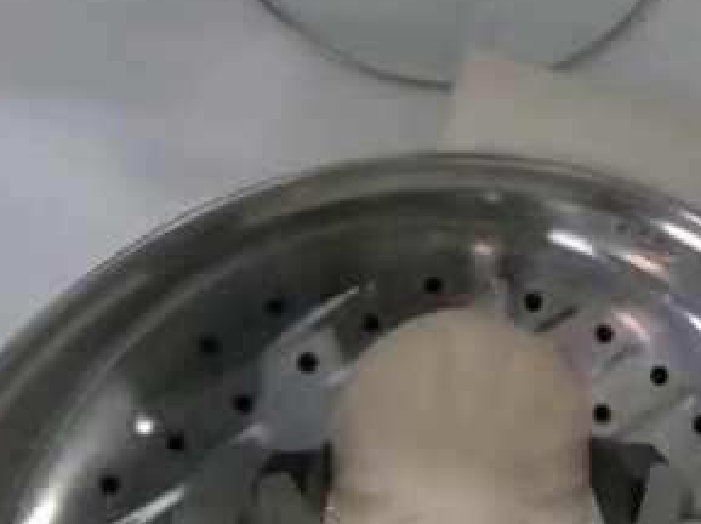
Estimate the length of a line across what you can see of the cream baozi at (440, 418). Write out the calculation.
Physical size ≈ 7.6 cm
Opposite edges: (332, 421), (591, 416)
Size in pixels = √((591 - 332)² + (421 - 416)²) = 259 px
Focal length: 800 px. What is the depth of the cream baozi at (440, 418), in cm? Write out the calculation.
Distance = focal length · physical size / size in pixels = 800 · 7.6 / 259 = 23.5 cm
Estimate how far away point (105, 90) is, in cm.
41.4
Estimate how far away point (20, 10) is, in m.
0.412
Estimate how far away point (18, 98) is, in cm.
40.9
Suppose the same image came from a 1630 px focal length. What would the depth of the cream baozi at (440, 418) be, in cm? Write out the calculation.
Distance = focal length · physical size / size in pixels = 1630 · 7.6 / 259 = 47.8 cm
